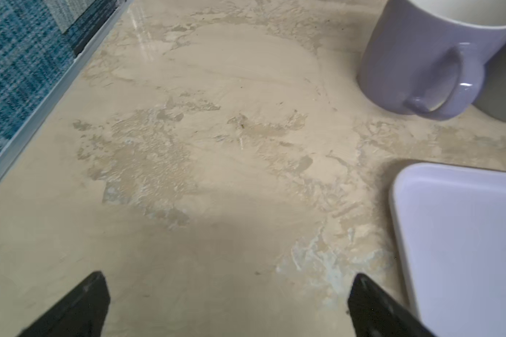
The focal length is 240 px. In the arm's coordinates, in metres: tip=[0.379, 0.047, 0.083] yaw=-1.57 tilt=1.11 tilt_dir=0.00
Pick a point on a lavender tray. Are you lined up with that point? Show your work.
Lavender tray: pixel (500, 258)
Spot straight below the gripper: (228, 309)
Gap right in the image ≈ 0.180 m
Gap up in the image ≈ 0.025 m
Image right, in the arm's axes = (cos(yaw), sin(yaw)) = (cos(-1.57), sin(-1.57)) = (0.001, -1.000)
Image up, in the arm's axes = (-sin(yaw), cos(yaw)) = (1.000, 0.001)
Move = gap right × image right + gap up × image up = 0.180 × (0.001, -1.000) + 0.025 × (1.000, 0.001) = (0.025, -0.180) m
New position = tip + move = (0.379, 0.047) + (0.025, -0.180) = (0.404, -0.133) m
Length of the move = √(0.025² + (-0.180)²) = 0.182 m
Lined up (within 0.02 m)? 0.182 ≥ 0.02, so no
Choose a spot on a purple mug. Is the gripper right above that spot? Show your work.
Purple mug: pixel (436, 39)
Spot straight below the gripper: (228, 309)
Gap right in the image ≈ 0.148 m
Gap up in the image ≈ 0.143 m
Image right, in the arm's axes = (cos(yaw), sin(yaw)) = (cos(-1.57), sin(-1.57)) = (0.001, -1.000)
Image up, in the arm's axes = (-sin(yaw), cos(yaw)) = (1.000, 0.001)
Move = gap right × image right + gap up × image up = 0.148 × (0.001, -1.000) + 0.143 × (1.000, 0.001) = (0.143, -0.148) m
New position = tip + move = (0.379, 0.047) + (0.143, -0.148) = (0.522, -0.101) m
Length of the move = √(0.143² + (-0.148)²) = 0.206 m
Lined up (within 0.02 m)? 0.206 ≥ 0.02, so no
